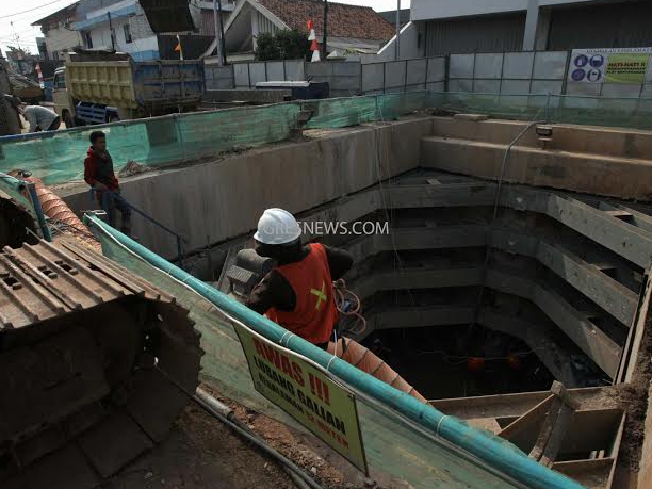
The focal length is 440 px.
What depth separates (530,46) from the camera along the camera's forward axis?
722 inches

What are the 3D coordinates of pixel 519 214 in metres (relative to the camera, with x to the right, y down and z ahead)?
(4.97, -0.78, 11.41)

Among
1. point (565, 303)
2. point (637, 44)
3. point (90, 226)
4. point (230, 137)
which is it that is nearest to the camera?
point (90, 226)

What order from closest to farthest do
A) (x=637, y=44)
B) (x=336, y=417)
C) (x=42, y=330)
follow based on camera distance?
(x=336, y=417)
(x=42, y=330)
(x=637, y=44)

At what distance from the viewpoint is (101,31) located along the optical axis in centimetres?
4329

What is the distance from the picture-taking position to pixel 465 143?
39.2 ft

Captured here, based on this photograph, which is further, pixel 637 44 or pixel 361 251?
pixel 637 44

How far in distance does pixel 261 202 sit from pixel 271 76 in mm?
11988

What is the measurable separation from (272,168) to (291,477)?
674 centimetres

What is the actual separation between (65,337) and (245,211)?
604cm

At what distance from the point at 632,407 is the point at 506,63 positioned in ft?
52.2

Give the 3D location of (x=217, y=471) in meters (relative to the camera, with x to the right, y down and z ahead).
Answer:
(-0.63, 1.31, 2.60)

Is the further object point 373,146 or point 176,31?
point 176,31

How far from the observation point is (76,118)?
14.4 m

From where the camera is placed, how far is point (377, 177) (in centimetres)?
1126

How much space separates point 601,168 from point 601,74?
7021mm

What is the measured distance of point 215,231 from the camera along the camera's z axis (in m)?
7.99

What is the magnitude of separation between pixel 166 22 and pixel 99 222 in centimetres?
1192

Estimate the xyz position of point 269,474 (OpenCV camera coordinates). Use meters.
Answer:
(-0.33, 1.32, 2.59)

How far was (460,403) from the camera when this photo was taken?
4.72 meters

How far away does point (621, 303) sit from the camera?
826cm

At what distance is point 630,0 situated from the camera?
54.7ft
